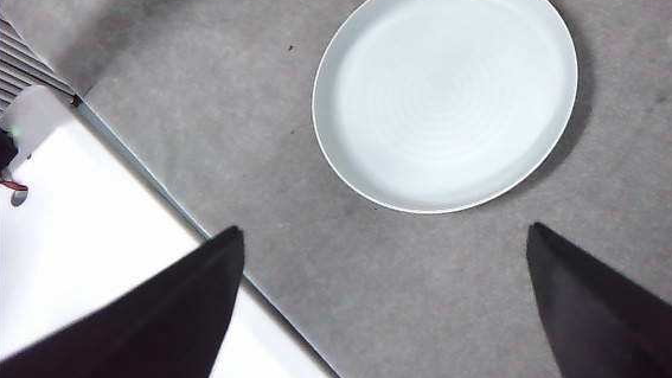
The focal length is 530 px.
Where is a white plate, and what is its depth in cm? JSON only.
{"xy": [445, 88], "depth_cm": 38.0}
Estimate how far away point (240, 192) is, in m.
0.408
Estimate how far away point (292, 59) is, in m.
0.441
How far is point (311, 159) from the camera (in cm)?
39.9
